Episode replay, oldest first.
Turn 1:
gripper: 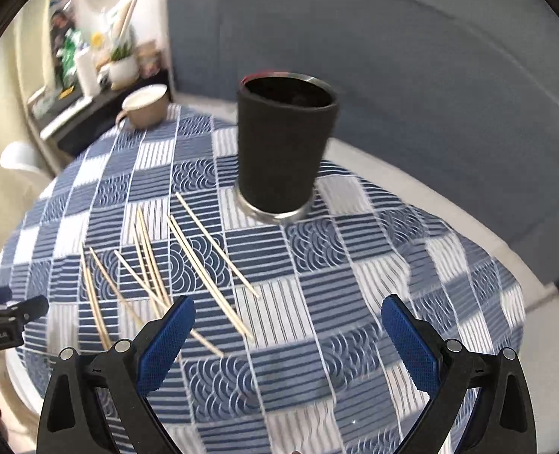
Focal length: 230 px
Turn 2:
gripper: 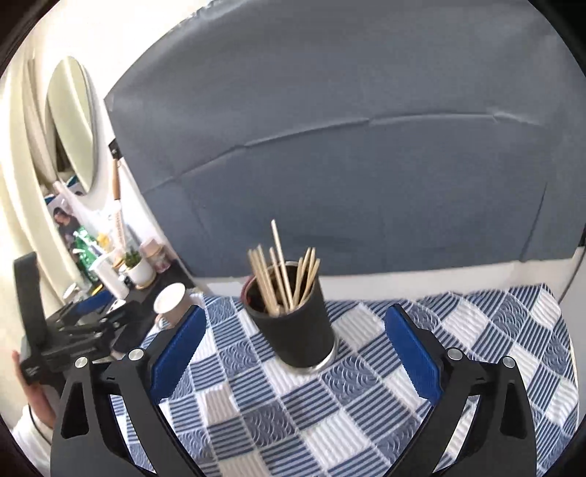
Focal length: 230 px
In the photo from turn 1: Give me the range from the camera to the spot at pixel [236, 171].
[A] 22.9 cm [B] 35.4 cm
B
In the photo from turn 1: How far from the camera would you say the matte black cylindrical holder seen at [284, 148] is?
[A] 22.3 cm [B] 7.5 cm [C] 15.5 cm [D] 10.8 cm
A
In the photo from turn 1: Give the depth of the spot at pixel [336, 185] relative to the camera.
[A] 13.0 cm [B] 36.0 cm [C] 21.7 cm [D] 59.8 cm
B
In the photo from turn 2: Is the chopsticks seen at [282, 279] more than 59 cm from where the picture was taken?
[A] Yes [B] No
B
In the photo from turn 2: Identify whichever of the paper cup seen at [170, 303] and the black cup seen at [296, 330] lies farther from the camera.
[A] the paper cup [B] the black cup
A
